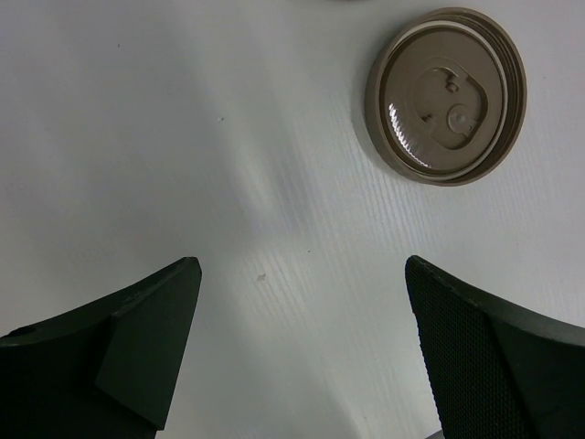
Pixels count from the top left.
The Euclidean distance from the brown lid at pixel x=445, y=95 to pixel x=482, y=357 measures 8.4 inches.
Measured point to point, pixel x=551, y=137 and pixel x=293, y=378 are 10.8 inches apart.
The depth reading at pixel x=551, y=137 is 11.1 inches.
